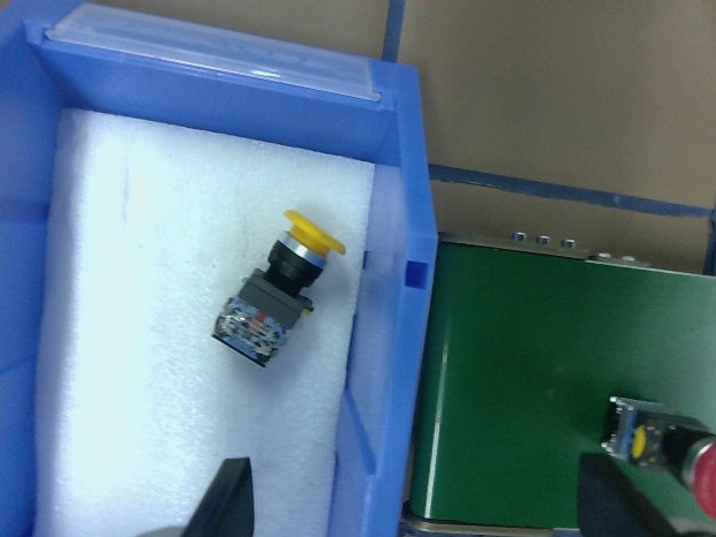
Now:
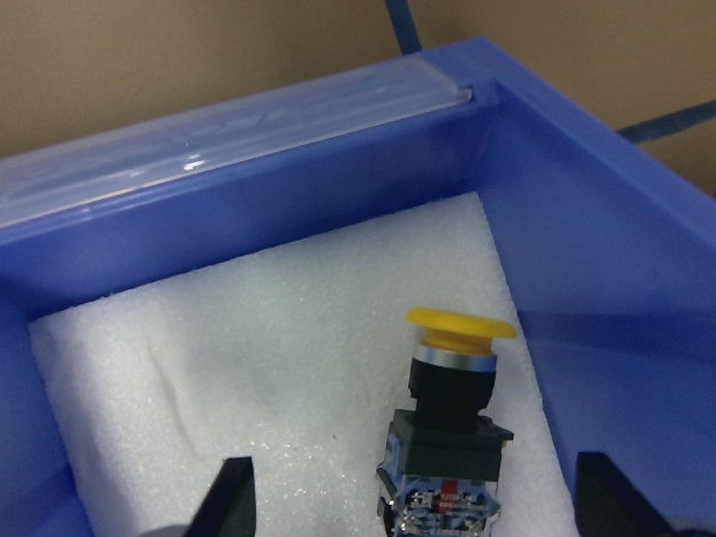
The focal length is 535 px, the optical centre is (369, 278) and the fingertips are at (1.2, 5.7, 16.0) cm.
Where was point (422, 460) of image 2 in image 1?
[251, 295]
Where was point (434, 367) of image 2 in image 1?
[285, 247]
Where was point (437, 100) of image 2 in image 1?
[357, 91]
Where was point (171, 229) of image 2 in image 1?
[169, 92]
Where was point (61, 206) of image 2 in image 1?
[111, 47]
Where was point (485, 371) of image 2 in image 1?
[316, 265]
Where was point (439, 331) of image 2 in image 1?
[300, 229]
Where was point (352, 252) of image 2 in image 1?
[276, 162]
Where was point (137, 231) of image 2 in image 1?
[149, 83]
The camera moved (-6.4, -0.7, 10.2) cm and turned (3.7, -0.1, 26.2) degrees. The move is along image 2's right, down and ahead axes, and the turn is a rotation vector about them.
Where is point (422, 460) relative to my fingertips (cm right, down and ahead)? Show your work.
In image 1: (251, 295)
Lens distortion: small
Corrected for the turn = (251, 295) rotated by (-3.7, 0.1, -26.2) degrees = (279, 379)
Disparity in x = 279 - 422 = -143 px
Pixels from centre = 279 - 369 = -90 px
Depth = (focal length * move right - pixels from centre * move ahead) / disparity = (535 * (-6.4) - (-90) * 10.2) / (-143) = (-3424 - (-918)) / (-143) = -2506 / (-143) = 17.5 cm
Right of the camera = (x - centre x) * depth / focal length = (422 - 369) * 17.5 / 535 = 1.7 cm
Down from the camera = (y - centre y) * depth / focal length = (460 - 278) * 17.5 / 535 = 6.0 cm
From the fingertips = (right, down, depth) - fingertips = (1.7, 6.0, 17.5) - (1.2, 5.7, 16.0) = (0.5, 0.3, 1.5) cm
Between the fingers? maybe
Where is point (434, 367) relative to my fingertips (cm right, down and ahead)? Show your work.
In image 1: (285, 247)
Lens distortion: small
Corrected for the turn = (285, 247) rotated by (-3.7, 0.1, -26.2) degrees = (289, 320)
Disparity in x = 289 - 434 = -145 px
Pixels from centre = 289 - 369 = -80 px
Depth = (focal length * move right - pixels from centre * move ahead) / disparity = (535 * (-6.4) - (-80) * 10.2) / (-145) = (-3424 - (-816)) / (-145) = -2608 / (-145) = 18.0 cm
Right of the camera = (x - centre x) * depth / focal length = (434 - 369) * 18.0 / 535 = 2.2 cm
Down from the camera = (y - centre y) * depth / focal length = (367 - 278) * 18.0 / 535 = 3.0 cm
From the fingertips = (right, down, depth) - fingertips = (2.2, 3.0, 18.0) - (1.2, 5.7, 16.0) = (1.0, -2.7, 2.0) cm
Between the fingers? no
